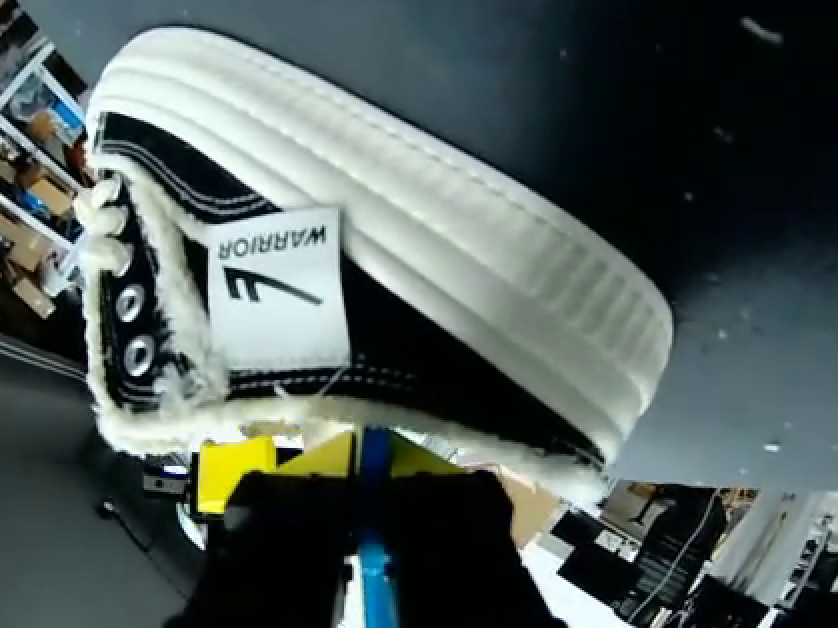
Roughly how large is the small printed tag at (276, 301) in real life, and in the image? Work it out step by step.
Real size: about 3.5 cm
Edge pixels: (270, 214), (282, 369)
Size in the image = sqrt((282 - 270)^2 + (369 - 214)^2) = 155 px
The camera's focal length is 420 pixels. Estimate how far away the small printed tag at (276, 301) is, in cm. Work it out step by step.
Depth = focal length * real size / size in the image = 420 * 3.5 / 155 = 9.5 cm
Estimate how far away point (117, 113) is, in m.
0.129
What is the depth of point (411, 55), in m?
0.074
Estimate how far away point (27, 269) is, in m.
2.201
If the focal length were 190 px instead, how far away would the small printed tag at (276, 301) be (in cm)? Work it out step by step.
Depth = focal length * real size / size in the image = 190 * 3.5 / 155 = 4.3 cm
